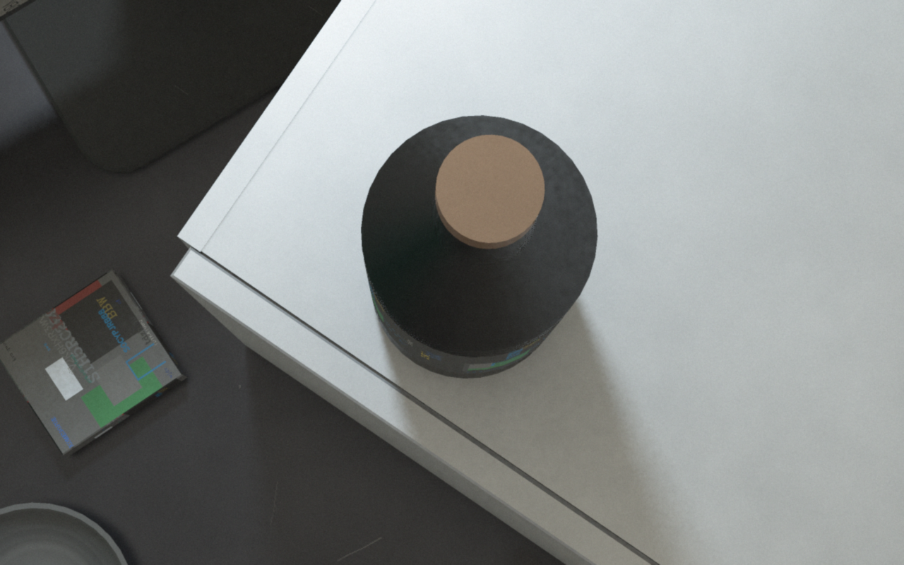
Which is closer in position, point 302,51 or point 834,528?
point 834,528

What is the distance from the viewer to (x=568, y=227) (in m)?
0.786

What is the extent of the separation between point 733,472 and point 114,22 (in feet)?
1.939

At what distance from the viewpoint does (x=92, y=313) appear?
55.69 inches

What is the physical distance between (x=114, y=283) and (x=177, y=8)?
164 mm

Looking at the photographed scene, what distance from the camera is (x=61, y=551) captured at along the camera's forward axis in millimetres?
1426

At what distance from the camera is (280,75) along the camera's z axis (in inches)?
56.91

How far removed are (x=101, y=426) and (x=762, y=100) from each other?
0.537m

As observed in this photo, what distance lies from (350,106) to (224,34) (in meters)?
0.460

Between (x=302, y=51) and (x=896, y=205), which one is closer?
(x=896, y=205)

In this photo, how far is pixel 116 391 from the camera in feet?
4.629

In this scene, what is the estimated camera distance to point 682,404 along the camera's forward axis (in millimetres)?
994

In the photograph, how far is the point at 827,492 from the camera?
99.1cm

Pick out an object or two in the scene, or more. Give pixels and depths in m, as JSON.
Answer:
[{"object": "bottle", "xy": [476, 244], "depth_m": 0.703}]

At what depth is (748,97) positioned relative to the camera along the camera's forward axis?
1.004 m

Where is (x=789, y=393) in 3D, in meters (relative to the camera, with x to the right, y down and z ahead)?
(0.133, 0.043, 0.995)

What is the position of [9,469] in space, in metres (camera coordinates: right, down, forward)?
(-0.251, 0.106, 1.434)

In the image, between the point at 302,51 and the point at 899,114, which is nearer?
the point at 899,114
